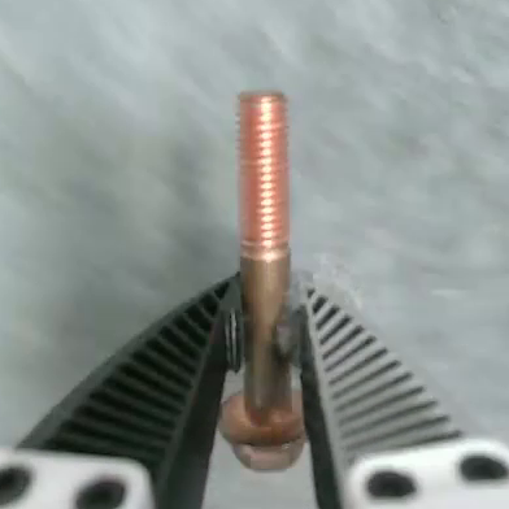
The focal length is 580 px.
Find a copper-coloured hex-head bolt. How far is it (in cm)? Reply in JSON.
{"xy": [262, 426], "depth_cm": 12.7}
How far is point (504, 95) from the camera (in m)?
0.151
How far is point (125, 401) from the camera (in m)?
0.091
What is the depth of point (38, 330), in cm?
23.1
